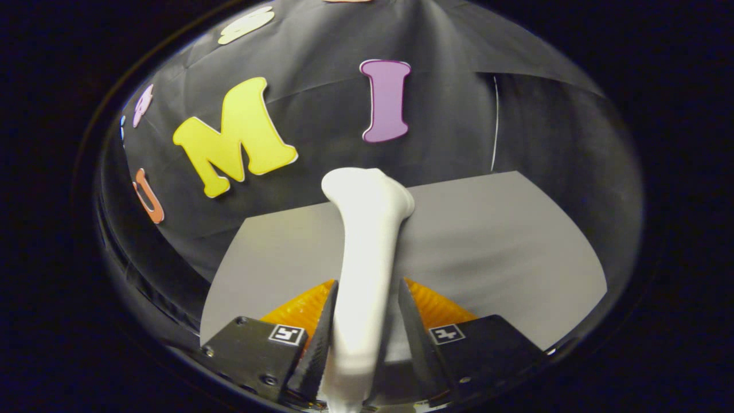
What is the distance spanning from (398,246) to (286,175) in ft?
1.498

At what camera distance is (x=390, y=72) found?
13.76 inches

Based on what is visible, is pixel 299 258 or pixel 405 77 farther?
pixel 405 77

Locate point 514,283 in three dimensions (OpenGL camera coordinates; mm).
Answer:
(128, -77, -114)

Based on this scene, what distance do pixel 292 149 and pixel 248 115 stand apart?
0.190m

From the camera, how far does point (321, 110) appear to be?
1.343 ft

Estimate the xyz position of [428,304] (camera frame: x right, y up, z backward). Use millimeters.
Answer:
(35, -70, -99)

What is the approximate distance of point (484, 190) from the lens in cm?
22.9

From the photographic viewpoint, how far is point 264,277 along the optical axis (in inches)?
6.97

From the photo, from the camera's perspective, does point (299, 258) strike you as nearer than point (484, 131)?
Yes

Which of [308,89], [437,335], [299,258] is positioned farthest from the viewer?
[308,89]

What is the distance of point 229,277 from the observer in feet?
0.592

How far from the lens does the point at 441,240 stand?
17.8 cm

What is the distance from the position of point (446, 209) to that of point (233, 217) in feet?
2.205

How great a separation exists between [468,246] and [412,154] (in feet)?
1.433

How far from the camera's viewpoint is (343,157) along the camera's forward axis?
0.517 meters

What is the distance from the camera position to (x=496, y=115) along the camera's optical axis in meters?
0.396
